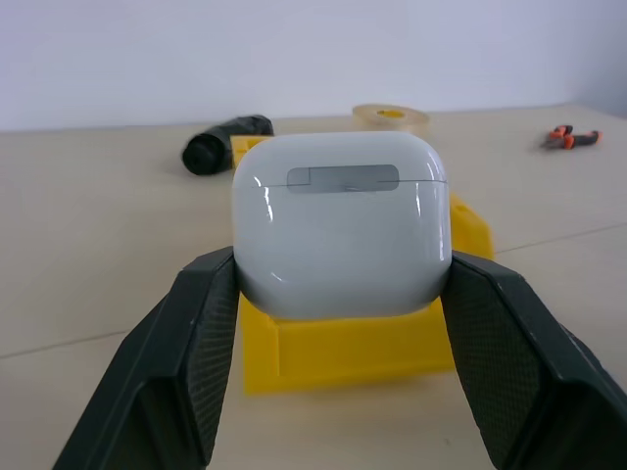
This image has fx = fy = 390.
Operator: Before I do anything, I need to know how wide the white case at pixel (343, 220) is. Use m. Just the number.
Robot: 0.050
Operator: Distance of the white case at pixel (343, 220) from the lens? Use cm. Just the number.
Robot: 8.9
